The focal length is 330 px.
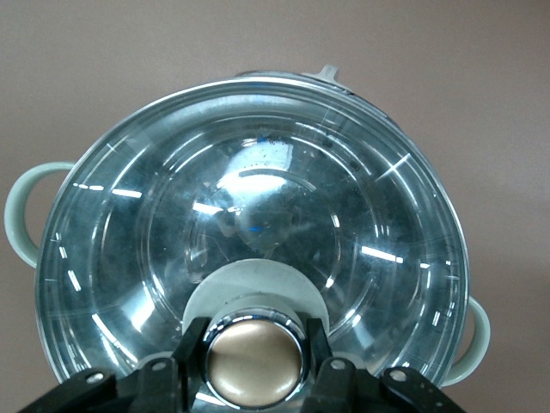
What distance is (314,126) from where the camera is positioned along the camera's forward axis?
17.9 centimetres

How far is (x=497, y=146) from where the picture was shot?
31.9cm

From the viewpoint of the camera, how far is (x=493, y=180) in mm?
325

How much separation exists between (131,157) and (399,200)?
5.93 inches

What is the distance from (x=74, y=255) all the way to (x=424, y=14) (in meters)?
0.34

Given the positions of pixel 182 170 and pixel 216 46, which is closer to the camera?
pixel 182 170

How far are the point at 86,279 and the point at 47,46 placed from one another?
8.87 inches

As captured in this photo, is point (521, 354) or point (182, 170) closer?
point (182, 170)

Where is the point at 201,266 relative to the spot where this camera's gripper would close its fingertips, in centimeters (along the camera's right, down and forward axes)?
(-3.4, -2.9, 3.2)

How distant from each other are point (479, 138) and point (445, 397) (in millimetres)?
291

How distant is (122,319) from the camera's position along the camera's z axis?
0.20 metres

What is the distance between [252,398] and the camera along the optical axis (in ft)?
0.42

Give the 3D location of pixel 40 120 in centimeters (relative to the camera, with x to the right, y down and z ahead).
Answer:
(-21.4, -8.1, 29.9)

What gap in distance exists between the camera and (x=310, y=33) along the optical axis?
0.969ft

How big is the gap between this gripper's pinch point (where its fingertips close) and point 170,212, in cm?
8.6

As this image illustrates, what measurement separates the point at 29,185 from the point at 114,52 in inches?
6.35

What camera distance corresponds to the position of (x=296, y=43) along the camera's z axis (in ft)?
0.97

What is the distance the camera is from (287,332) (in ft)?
0.42

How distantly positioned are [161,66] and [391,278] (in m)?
0.26

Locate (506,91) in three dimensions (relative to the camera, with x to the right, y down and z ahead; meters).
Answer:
(0.216, -0.112, 0.311)

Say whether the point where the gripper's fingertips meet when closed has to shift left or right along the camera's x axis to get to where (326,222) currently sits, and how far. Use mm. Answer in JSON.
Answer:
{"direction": "right", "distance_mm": 39}

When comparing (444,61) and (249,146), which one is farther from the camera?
(444,61)

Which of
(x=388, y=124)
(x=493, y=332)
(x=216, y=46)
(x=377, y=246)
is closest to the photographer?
(x=388, y=124)

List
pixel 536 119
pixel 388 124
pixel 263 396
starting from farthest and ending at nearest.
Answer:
pixel 536 119
pixel 388 124
pixel 263 396

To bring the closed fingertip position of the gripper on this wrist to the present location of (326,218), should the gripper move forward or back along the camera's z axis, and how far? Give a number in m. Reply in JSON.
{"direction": "forward", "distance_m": 0.032}

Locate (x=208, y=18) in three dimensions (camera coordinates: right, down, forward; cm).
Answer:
(-6.1, -16.8, 29.0)

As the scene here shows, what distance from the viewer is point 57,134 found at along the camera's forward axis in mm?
301
